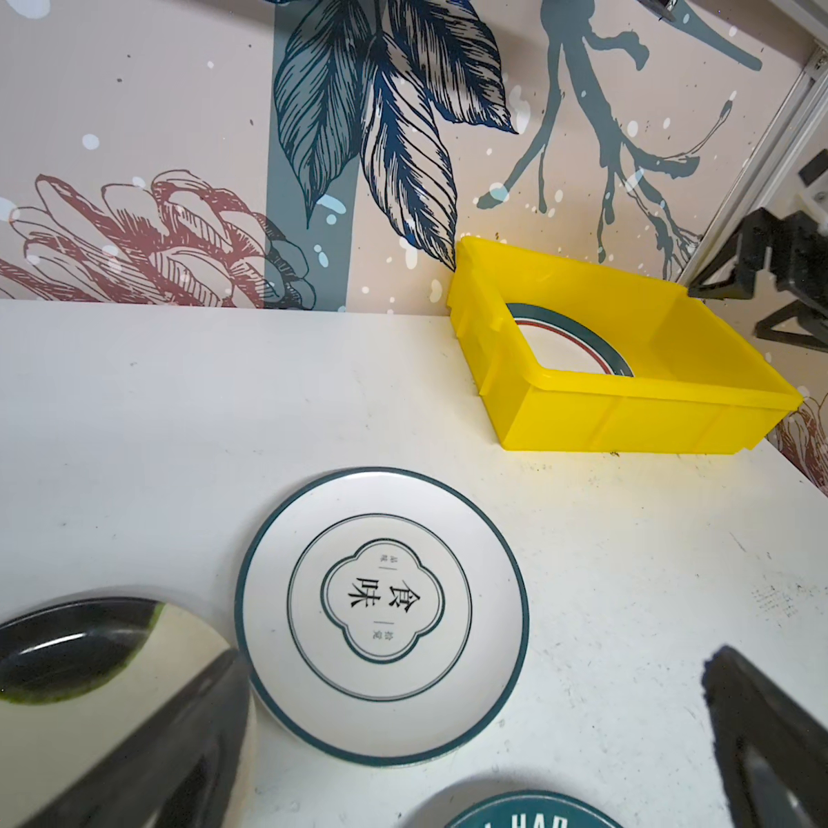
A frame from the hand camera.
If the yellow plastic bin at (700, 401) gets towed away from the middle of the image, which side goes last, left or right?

left

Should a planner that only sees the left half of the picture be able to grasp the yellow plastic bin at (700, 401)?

no

